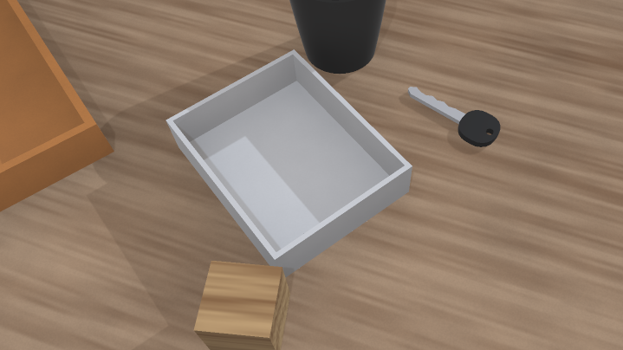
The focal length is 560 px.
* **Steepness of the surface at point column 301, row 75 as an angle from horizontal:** 90 deg
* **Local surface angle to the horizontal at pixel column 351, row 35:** 83 deg
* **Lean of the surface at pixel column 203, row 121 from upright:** 0 deg
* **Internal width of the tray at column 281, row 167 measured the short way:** 0.070 m
